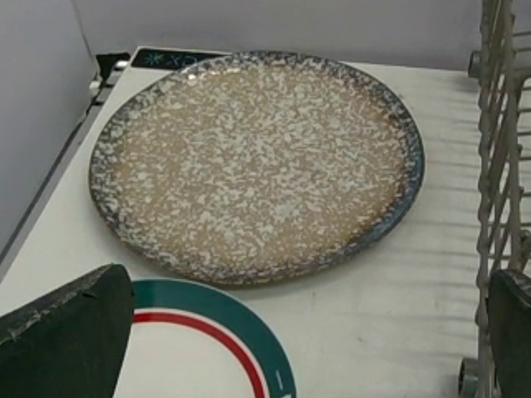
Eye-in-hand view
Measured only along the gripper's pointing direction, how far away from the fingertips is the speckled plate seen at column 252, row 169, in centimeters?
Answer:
28.7 cm.
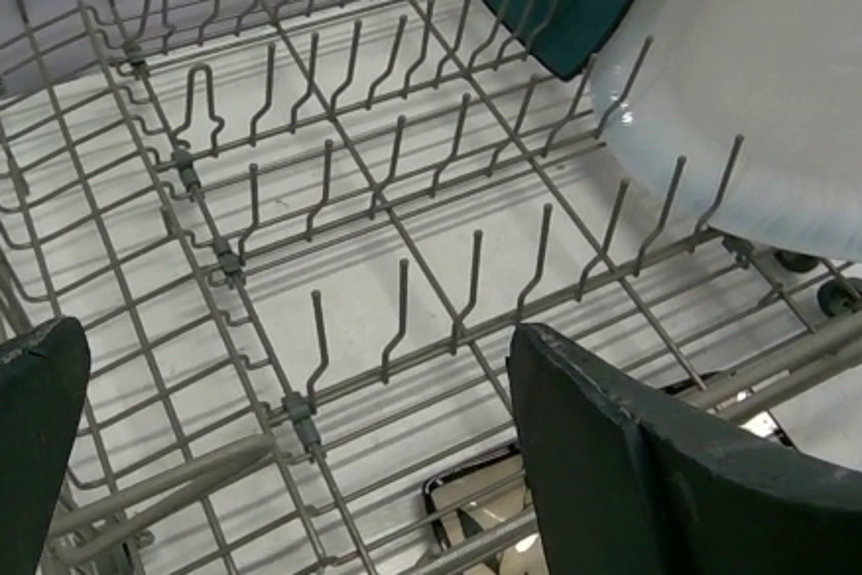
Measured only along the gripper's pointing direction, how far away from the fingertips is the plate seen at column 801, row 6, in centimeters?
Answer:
27.6 cm.
